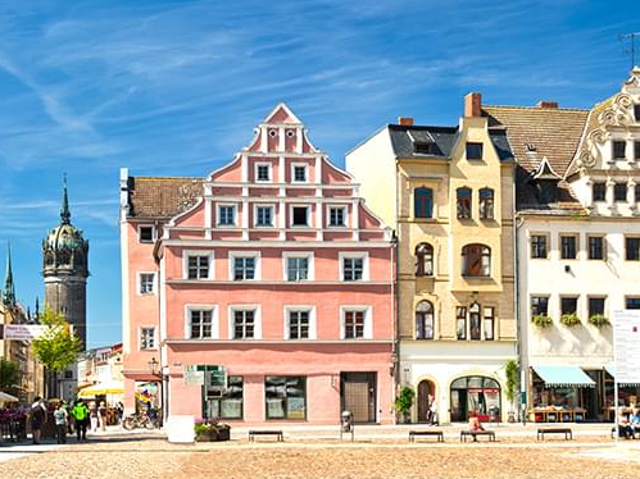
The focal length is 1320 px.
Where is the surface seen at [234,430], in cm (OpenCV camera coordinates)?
(-373, 832, 5717)

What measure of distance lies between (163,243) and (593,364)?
72.0ft

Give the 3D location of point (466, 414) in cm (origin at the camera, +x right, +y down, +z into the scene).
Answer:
(715, 856, 6459)

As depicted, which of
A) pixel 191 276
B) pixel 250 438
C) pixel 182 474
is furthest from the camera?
pixel 191 276

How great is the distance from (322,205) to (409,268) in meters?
5.27

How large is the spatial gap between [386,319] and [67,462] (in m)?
32.6

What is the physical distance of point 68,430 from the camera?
55.3m

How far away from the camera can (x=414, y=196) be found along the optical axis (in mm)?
64687

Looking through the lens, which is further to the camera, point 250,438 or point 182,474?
point 250,438

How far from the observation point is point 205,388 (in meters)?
61.4

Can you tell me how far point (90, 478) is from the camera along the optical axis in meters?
26.9

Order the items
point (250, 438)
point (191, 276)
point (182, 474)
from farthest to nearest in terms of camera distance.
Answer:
1. point (191, 276)
2. point (250, 438)
3. point (182, 474)

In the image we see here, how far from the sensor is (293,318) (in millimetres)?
63300

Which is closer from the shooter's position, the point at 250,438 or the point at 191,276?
the point at 250,438

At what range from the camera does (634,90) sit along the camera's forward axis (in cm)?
6676

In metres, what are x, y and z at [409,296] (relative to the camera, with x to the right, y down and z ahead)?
(4.37, 2.78, 64.24)

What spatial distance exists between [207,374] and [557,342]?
21.9m

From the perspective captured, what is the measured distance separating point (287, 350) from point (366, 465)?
32.1 m

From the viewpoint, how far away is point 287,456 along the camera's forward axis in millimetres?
34833

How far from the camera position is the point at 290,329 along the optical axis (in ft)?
207

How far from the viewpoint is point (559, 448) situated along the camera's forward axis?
126 ft

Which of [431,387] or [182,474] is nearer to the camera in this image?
[182,474]

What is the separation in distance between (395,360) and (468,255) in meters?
6.37
